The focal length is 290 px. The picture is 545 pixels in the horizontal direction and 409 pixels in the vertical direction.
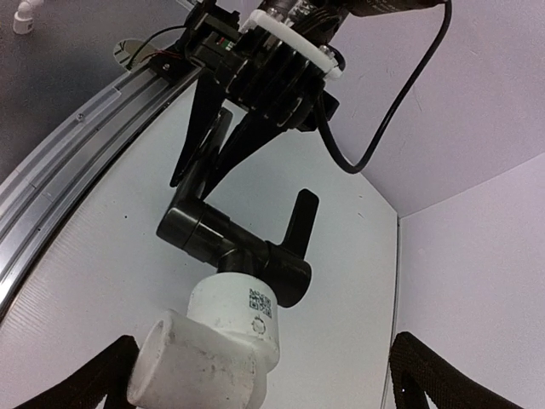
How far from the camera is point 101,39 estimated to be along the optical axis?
1.378 ft

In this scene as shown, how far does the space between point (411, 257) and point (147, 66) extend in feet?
2.75

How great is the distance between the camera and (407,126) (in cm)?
69.6

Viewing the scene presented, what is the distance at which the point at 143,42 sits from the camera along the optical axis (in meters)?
0.48

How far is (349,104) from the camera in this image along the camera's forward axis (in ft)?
2.31

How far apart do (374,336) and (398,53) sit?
2.148 feet

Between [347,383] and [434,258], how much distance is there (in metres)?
0.44

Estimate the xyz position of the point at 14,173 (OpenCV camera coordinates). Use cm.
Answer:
(-31.4, -4.0, 27.0)

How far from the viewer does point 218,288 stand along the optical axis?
10.6cm

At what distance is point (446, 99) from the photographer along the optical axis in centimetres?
60.3

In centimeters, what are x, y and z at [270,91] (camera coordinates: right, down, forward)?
(0.1, -3.6, 8.8)

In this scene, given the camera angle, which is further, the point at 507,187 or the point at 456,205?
the point at 456,205

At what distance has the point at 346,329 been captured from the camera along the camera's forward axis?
1.789 feet

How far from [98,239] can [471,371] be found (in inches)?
29.17

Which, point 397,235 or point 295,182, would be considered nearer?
point 295,182

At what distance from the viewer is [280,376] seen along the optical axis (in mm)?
411

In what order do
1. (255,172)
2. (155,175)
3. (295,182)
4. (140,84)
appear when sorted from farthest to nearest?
(295,182), (255,172), (140,84), (155,175)
